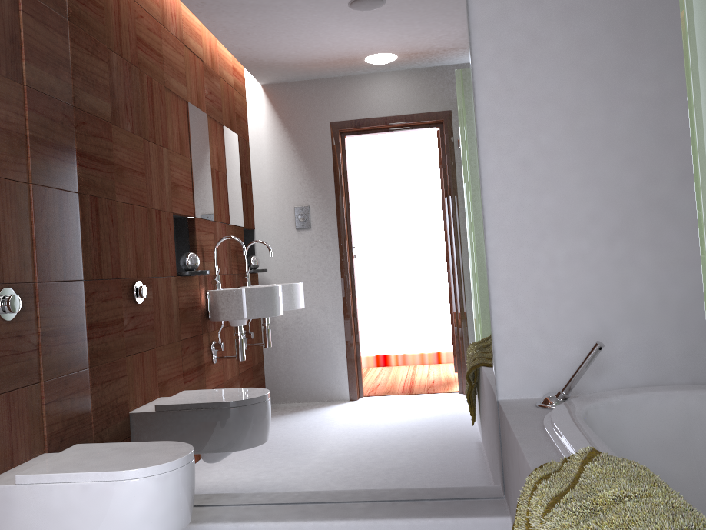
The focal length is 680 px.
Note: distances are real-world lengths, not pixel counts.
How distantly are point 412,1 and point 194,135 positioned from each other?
887 mm

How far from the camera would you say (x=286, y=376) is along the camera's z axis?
2373 mm

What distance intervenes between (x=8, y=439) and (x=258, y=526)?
2.66 ft

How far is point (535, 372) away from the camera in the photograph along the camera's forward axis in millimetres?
2295

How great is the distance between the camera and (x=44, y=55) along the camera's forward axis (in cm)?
229

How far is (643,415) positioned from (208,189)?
1.60 meters

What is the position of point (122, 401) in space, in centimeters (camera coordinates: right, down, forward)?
(-83, 49, 244)

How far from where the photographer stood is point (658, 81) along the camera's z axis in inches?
88.5

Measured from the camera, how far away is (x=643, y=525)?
1023 millimetres

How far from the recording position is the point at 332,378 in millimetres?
2356

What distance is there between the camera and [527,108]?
7.55 ft

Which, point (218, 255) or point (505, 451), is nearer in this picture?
point (505, 451)

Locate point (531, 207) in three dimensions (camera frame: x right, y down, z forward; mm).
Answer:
(600, -194, 2298)

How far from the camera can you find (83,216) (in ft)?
8.08

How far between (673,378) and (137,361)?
1.83m

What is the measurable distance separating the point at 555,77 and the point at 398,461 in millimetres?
1401

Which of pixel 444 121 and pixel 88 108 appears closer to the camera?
pixel 444 121

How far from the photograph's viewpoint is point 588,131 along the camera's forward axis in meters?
2.27

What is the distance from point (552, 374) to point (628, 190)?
0.66 metres

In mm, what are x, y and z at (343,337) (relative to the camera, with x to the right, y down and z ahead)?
(-35, 248, 2350)

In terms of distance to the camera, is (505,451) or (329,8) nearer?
(505,451)
